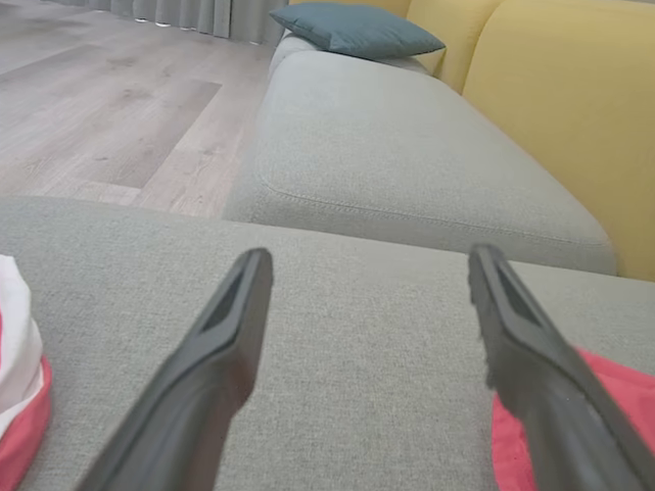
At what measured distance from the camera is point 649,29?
78.5 cm

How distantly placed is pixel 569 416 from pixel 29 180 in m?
1.388

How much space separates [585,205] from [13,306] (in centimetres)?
85.6

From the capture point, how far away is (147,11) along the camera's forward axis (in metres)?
3.447

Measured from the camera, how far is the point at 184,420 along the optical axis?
0.230ft

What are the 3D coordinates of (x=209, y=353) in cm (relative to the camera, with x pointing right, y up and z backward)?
(-1.8, -1.7, -8.0)

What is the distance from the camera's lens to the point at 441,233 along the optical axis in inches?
25.57

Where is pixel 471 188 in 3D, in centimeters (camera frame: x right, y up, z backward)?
(20.9, 8.3, -70.6)

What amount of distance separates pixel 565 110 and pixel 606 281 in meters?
0.593

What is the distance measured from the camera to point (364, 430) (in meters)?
0.270

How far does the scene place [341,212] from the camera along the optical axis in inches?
24.99

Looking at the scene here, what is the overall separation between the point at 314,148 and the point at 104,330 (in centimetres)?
47.8

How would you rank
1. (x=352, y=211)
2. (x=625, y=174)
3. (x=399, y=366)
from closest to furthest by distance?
(x=399, y=366) → (x=352, y=211) → (x=625, y=174)

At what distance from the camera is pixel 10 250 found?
14.62 inches

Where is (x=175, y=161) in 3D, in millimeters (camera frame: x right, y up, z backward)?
(-434, 243, -1463)

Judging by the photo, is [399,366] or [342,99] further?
[342,99]

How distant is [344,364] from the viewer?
0.311 metres

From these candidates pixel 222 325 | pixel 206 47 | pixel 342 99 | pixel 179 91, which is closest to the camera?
pixel 222 325

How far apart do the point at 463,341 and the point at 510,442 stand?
106 millimetres

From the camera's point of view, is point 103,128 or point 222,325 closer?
point 222,325

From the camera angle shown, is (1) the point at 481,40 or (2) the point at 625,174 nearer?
(2) the point at 625,174

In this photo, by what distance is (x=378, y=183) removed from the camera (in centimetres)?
67.1

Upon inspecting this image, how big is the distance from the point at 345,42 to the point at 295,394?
1495 mm
